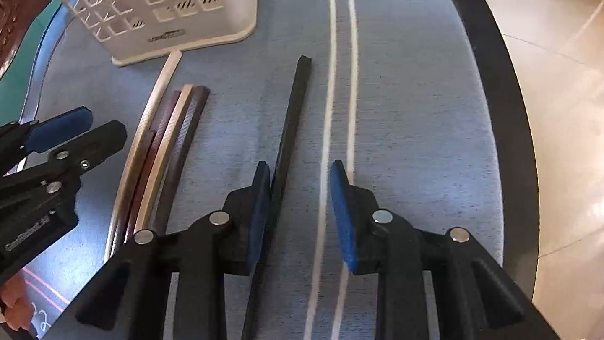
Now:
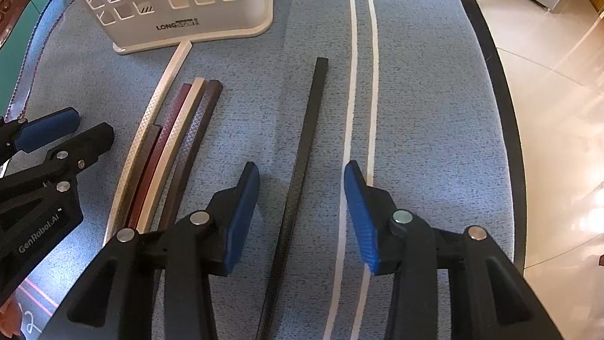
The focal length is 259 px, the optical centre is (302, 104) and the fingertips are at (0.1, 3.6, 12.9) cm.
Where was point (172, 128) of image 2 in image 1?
[164, 133]
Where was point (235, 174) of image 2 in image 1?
[222, 173]
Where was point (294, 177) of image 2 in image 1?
[276, 173]
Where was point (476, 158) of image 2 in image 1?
[461, 151]
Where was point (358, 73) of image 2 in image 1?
[338, 69]
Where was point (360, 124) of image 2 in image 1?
[339, 120]
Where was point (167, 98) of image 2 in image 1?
[161, 105]
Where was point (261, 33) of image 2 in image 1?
[245, 38]
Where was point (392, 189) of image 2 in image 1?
[373, 184]
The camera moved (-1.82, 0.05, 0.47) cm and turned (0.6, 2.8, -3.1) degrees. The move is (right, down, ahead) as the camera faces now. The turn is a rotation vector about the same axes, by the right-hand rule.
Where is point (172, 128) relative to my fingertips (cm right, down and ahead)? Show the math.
Match in image 1: (164, 133)
Lens distortion: too large to triangulate
Depth ≈ 13.3 cm
Right of the camera ≈ -7.4 cm
Down from the camera ≈ 1.4 cm
Offset = (right, down, depth) - fingertips = (-7.4, 1.4, 13.3) - (0.1, 3.6, 12.9) = (-7.5, -2.2, 0.4) cm
Would closing now pinch that exact spot? no
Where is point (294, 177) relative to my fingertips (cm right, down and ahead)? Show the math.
Match in image 1: (276, 173)
Lens distortion: small
Without the rotation = (276, 173) rotated by (-0.6, -2.8, 3.1) degrees = (259, 175)
Disparity in x = 259 - 294 = -35 px
Pixels from centre = 259 - 302 = -43 px
Depth = (focal length * move right - pixels from centre * move ahead) / disparity = (259 * (-1.82) - (-43) * 0.47) / (-35) = (-471.38 - (-20.21)) / (-35) = -451.17 / (-35) = 12.9 cm
Right of the camera ≈ -0.4 cm
Down from the camera ≈ 3.8 cm
Offset = (right, down, depth) - fingertips = (-0.4, 3.8, 12.9) - (0.1, 3.6, 12.9) = (-0.5, 0.2, 0.0) cm
Would closing now pinch that exact spot? yes
